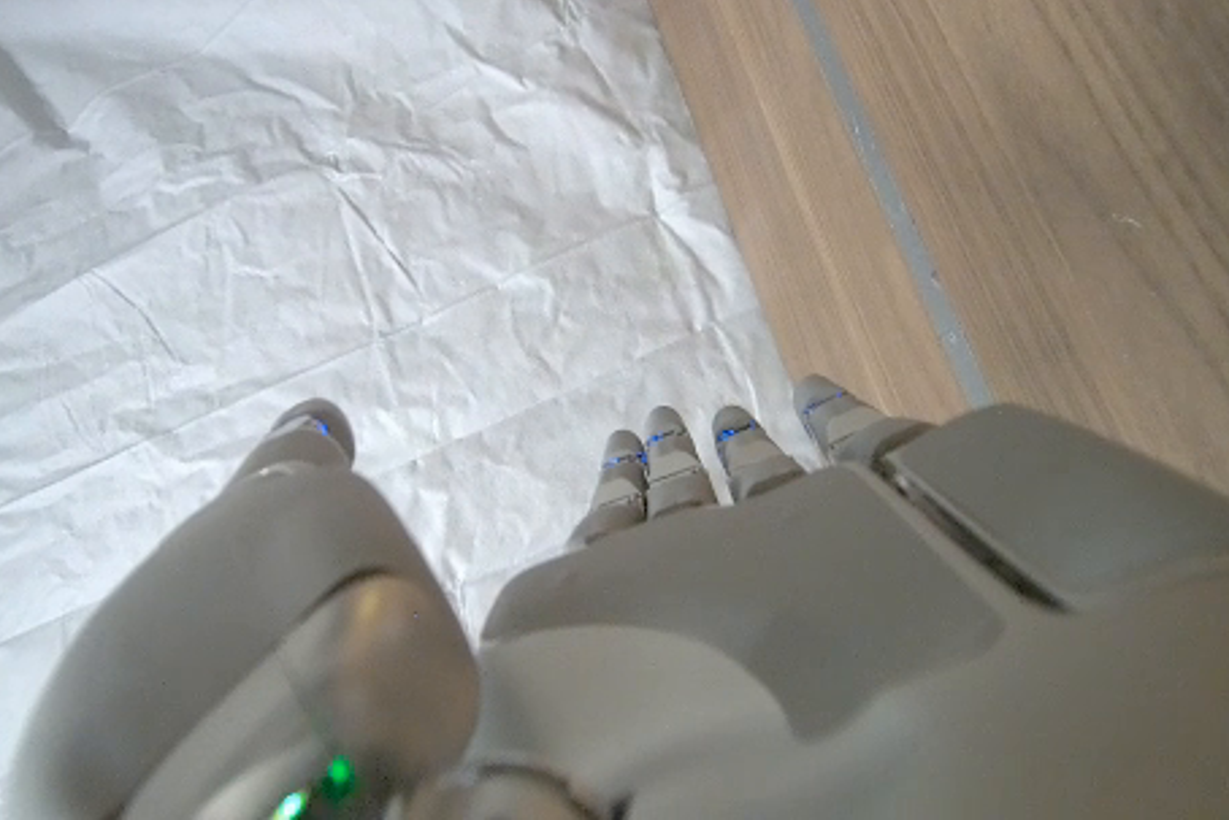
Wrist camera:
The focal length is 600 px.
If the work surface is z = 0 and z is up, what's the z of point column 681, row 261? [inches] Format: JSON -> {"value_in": 2.1}
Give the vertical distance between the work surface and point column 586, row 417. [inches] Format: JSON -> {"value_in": 7.1}
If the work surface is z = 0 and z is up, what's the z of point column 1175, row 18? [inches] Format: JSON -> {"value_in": 0.0}
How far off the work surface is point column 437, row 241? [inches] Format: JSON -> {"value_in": 10.7}
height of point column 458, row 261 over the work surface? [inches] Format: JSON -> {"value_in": 10.1}
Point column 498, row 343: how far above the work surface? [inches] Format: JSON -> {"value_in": 9.4}
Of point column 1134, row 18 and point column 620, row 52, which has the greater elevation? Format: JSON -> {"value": "point column 620, row 52"}
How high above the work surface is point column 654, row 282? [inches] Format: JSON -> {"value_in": 3.2}
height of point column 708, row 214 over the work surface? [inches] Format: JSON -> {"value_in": 0.6}
